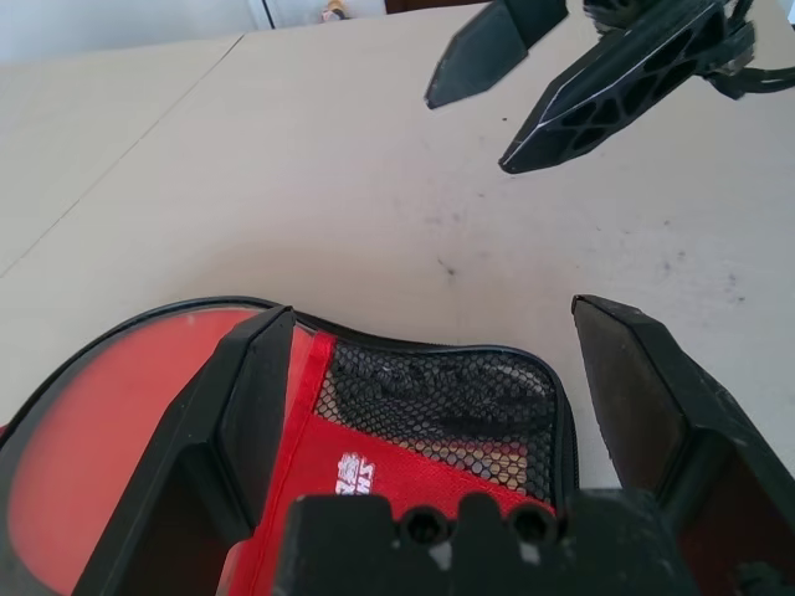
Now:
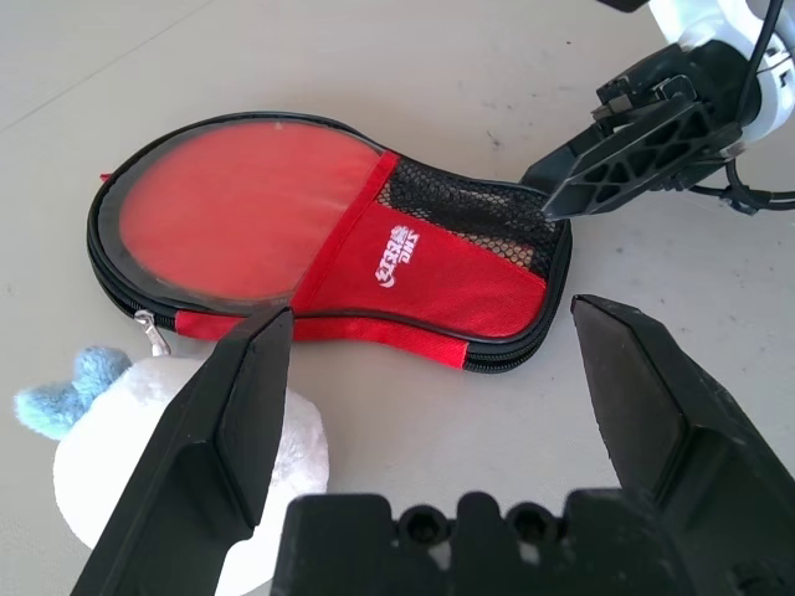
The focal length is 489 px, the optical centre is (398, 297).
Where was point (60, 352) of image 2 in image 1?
out of view
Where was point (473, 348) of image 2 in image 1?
out of view
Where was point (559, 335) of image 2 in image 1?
hidden
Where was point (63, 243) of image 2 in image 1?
out of view
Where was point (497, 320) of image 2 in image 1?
hidden
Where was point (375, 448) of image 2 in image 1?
out of view
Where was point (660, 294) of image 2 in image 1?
hidden
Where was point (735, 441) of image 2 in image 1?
on the gripper
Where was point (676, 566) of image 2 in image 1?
on the gripper
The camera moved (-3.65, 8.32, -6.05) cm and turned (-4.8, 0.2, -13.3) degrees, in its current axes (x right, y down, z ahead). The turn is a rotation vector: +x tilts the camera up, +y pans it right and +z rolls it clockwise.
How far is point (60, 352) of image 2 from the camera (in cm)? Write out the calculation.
Same point in image 1: out of view, so can't triangulate
Depth ≈ 24.7 cm
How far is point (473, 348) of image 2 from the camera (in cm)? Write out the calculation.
Same point in image 1: out of view, so can't triangulate
Depth ≈ 23.3 cm
